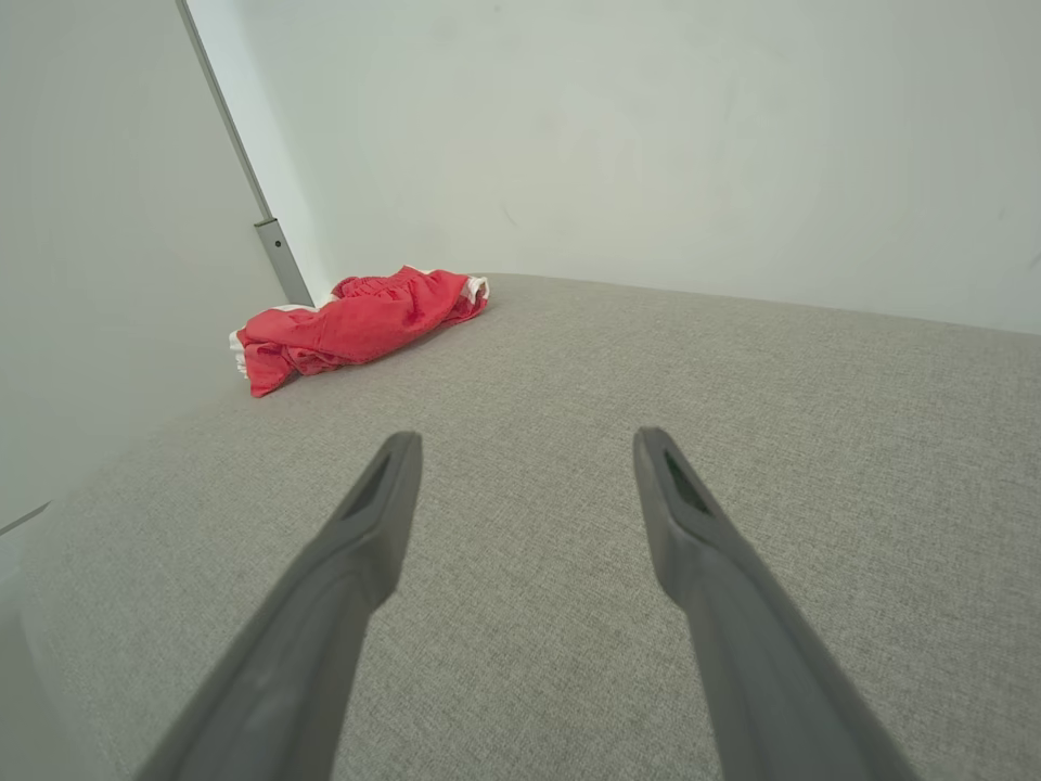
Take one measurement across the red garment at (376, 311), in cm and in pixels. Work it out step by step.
Real size ~ 20.1 cm
Opposite edges: (245, 364), (468, 276)
Size in pixels = sqrt((468 - 245)**2 + (364 - 276)**2) = 240 px
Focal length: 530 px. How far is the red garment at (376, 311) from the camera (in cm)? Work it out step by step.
Distance from the camera = focal length * real size / size in pixels = 530 * 20.1 / 240 = 44.4 cm
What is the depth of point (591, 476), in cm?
26.5
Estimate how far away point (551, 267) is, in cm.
74.5
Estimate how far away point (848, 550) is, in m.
0.204
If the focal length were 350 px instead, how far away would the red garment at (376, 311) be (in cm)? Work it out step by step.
Distance from the camera = focal length * real size / size in pixels = 350 * 20.1 / 240 = 29.3 cm
